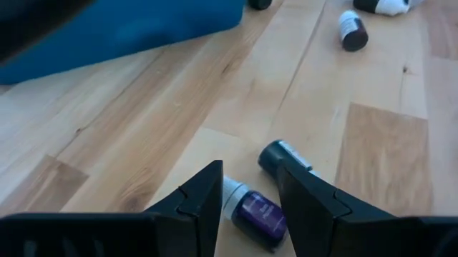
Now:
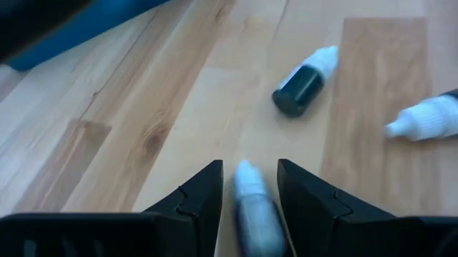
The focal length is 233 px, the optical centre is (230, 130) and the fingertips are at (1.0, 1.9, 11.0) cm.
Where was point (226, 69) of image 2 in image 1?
[225, 133]
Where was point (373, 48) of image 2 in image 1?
[376, 143]
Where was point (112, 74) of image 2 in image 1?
[103, 111]
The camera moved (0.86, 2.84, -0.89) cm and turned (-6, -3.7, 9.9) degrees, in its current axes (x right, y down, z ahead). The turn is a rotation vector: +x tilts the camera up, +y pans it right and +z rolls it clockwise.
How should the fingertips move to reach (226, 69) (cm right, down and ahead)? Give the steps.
In image 1: (225, 133)
Lens distortion: small
Without the rotation = (225, 133) rotated by (6, 3.7, -9.9) degrees = (238, 108)
Parallax in y = 108 − 69 = 39 px
Pixels from centre = 108 − 130 = -22 px
Depth = (focal length × move down − pixels from centre × move ahead) ÷ parallax = (233 × 2.84 − (-22) × (-0.89)) ÷ 39 = (661.72 − 19.58) ÷ 39 = 642.14 ÷ 39 = 16.5 cm
Right of the camera = (x − centre x) × depth ÷ focal length = (226 − 230) × 16.5 ÷ 233 = -0.3 cm
Down from the camera = (y − centre y) × depth ÷ focal length = (69 − 130) × 16.5 ÷ 233 = -4.3 cm
Offset = (right, down, depth) − fingertips = (-0.3, -4.3, 16.5) − (1.0, 1.9, 11.0) = (-1.3, -6.2, 5.5) cm
Would closing now pinch that exact spot? no
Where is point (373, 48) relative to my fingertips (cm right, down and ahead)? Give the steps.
In image 1: (376, 143)
Lens distortion: small
Without the rotation = (376, 143) rotated by (6, 3.7, -9.9) degrees = (397, 91)
Parallax in y = 91 − 48 = 43 px
Pixels from centre = 91 − 130 = -39 px
Depth = (focal length × move down − pixels from centre × move ahead) ÷ parallax = (233 × 2.84 − (-39) × (-0.89)) ÷ 43 = (661.72 − 34.71) ÷ 43 = 627.01 ÷ 43 = 14.6 cm
Right of the camera ≈ 9.1 cm
Down from the camera ≈ -5.2 cm
Offset = (right, down, depth) − fingertips = (9.1, -5.2, 14.6) − (1.0, 1.9, 11.0) = (8.1, -7.1, 3.6) cm
Would closing now pinch that exact spot? no
